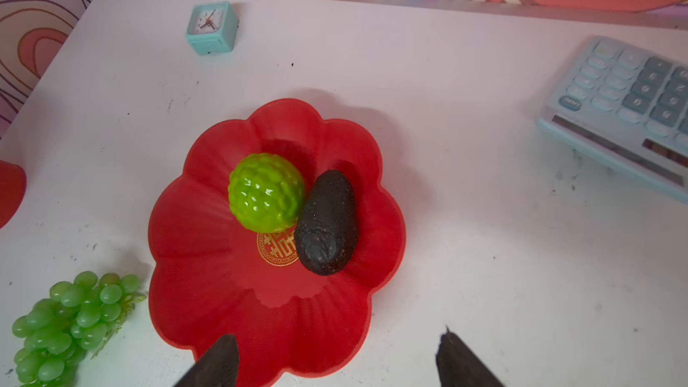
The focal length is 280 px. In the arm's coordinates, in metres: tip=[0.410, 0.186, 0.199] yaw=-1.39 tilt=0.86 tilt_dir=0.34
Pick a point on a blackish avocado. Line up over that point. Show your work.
Blackish avocado: pixel (326, 230)
Spot straight below the gripper: (378, 324)
Offset right in the picture: about -0.038 m
Offset up in the picture: about 0.071 m
Picture right, in the arm's axes = (cos(yaw), sin(yaw)) = (cos(-1.39), sin(-1.39)) = (0.180, -0.984)
Picture up, in the arm's axes = (-sin(yaw), cos(yaw)) = (0.984, 0.180)
Move = offset right * picture right + offset up * picture up = -0.038 * (0.180, -0.984) + 0.071 * (0.984, 0.180) = (0.063, 0.050) m
New position = tip + move = (0.410, 0.186) + (0.063, 0.050) = (0.473, 0.236) m
Distance to move = sqrt(0.063^2 + 0.050^2) = 0.080 m
Already lined up (within 0.02 m)? 0.080 >= 0.02, so no
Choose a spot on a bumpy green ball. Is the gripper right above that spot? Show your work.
Bumpy green ball: pixel (266, 182)
Spot straight below the gripper: (378, 324)
Offset right in the picture: about -0.097 m
Offset up in the picture: about 0.115 m
Picture right, in the arm's axes = (cos(yaw), sin(yaw)) = (cos(-1.39), sin(-1.39)) = (0.180, -0.984)
Picture up, in the arm's axes = (-sin(yaw), cos(yaw)) = (0.984, 0.180)
Move = offset right * picture right + offset up * picture up = -0.097 * (0.180, -0.984) + 0.115 * (0.984, 0.180) = (0.096, 0.116) m
New position = tip + move = (0.410, 0.186) + (0.096, 0.116) = (0.506, 0.302) m
Distance to move = sqrt(0.096^2 + 0.116^2) = 0.151 m
Lined up (within 0.02 m)? 0.151 >= 0.02, so no
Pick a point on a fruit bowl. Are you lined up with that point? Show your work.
Fruit bowl: pixel (232, 283)
Spot straight below the gripper: (378, 324)
Offset right in the picture: about -0.156 m
Offset up in the picture: about 0.037 m
Picture right, in the arm's axes = (cos(yaw), sin(yaw)) = (cos(-1.39), sin(-1.39)) = (0.180, -0.984)
Picture up, in the arm's axes = (-sin(yaw), cos(yaw)) = (0.984, 0.180)
Move = offset right * picture right + offset up * picture up = -0.156 * (0.180, -0.984) + 0.037 * (0.984, 0.180) = (0.008, 0.160) m
New position = tip + move = (0.410, 0.186) + (0.008, 0.160) = (0.418, 0.346) m
Distance to move = sqrt(0.008^2 + 0.160^2) = 0.160 m
Lined up (within 0.02 m)? 0.160 >= 0.02, so no
